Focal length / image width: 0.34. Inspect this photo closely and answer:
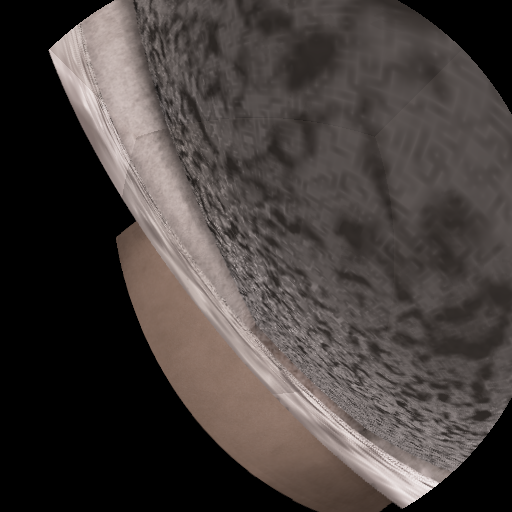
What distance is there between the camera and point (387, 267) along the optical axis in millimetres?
71

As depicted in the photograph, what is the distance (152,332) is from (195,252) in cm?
156.1

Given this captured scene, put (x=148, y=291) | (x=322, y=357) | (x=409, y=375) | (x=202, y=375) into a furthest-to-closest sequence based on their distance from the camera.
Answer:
(x=148, y=291)
(x=202, y=375)
(x=322, y=357)
(x=409, y=375)

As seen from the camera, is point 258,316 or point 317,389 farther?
point 317,389

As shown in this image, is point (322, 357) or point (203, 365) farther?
point (203, 365)

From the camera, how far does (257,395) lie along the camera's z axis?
1108 millimetres

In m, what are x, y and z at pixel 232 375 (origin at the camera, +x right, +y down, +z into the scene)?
(-0.194, 0.985, 1.215)

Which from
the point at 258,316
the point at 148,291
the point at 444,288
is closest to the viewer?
the point at 444,288

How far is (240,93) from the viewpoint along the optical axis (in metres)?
0.070

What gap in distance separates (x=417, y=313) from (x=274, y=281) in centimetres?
18.7

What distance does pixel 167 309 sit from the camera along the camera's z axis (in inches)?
61.68

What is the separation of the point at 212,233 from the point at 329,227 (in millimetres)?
339

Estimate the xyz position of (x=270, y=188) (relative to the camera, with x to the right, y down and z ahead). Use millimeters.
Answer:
(10, -46, 114)

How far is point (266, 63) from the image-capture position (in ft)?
0.147

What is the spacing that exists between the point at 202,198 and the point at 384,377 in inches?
14.42

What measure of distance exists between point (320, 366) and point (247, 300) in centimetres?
39.6

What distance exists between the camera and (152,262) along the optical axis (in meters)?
1.892

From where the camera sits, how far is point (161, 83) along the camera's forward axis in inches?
4.48

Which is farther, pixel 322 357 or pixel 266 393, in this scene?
pixel 266 393

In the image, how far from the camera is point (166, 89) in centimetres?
11.7

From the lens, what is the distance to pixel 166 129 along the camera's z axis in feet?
0.631

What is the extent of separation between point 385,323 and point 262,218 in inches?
5.13

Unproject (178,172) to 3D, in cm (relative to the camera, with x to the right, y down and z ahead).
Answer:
(-13.3, -14.3, 25.8)
